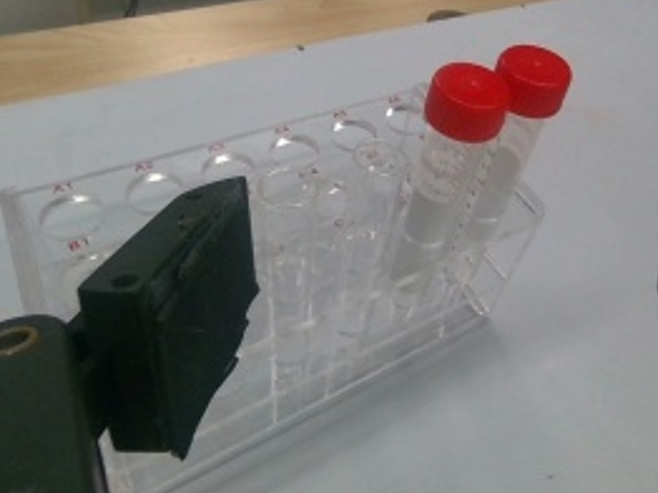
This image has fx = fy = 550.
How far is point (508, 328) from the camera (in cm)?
24.1
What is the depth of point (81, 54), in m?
0.354
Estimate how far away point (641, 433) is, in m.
0.217
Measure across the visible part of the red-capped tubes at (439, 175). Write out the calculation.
Physical span ≈ 6.9 cm
Edges: (399, 284), (481, 65)
Span in the image = √((481 - 399)² + (284 - 65)²) = 234 px
